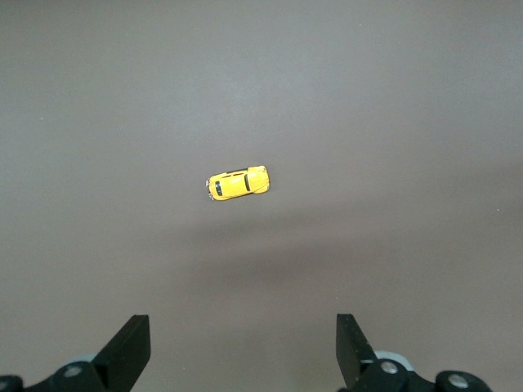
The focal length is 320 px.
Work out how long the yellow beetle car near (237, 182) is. About 4.3 inches, I think.
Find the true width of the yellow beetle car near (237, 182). Something like 1.8 inches.
